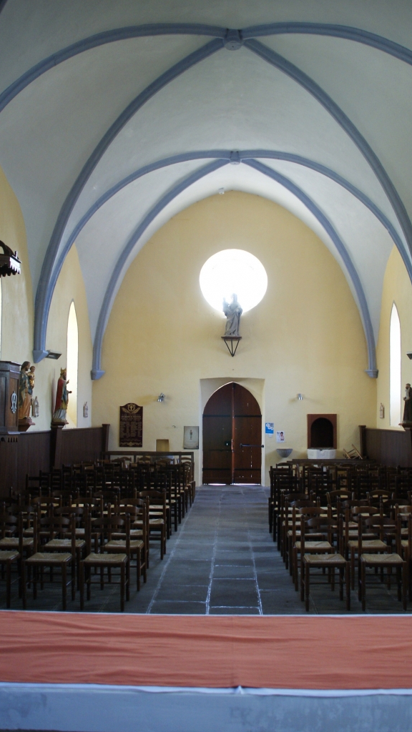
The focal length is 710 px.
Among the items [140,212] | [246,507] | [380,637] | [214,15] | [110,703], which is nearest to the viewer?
[110,703]

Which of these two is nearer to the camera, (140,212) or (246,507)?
(246,507)

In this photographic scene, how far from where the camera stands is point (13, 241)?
14827mm

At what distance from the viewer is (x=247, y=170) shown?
2061 cm

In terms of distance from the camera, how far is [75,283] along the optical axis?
1997 centimetres

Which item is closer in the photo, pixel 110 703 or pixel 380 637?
pixel 110 703

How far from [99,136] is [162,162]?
11.0 feet

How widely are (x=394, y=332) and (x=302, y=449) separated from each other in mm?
4701

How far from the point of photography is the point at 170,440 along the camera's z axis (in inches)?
875

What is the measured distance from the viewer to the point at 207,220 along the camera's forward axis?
22362mm

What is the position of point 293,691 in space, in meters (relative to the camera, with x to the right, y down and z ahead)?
(0.32, 1.19, 2.63)

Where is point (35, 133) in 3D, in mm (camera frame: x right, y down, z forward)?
(-3268, -4463, 13570)

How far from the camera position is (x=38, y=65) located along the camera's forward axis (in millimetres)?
11160

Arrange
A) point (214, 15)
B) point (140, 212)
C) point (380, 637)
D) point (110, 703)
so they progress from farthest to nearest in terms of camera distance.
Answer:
point (140, 212), point (214, 15), point (380, 637), point (110, 703)

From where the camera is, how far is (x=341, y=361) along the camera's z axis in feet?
72.3

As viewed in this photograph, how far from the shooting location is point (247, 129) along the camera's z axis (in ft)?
58.5

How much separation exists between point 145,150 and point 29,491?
8.89 meters

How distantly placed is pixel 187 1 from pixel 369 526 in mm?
9072

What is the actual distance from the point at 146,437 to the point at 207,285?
17.0ft

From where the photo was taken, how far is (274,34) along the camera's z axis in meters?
13.0

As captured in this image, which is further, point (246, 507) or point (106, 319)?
point (106, 319)

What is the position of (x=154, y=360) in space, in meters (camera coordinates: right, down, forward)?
(-1.62, -0.17, 22.29)

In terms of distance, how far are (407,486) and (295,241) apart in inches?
409
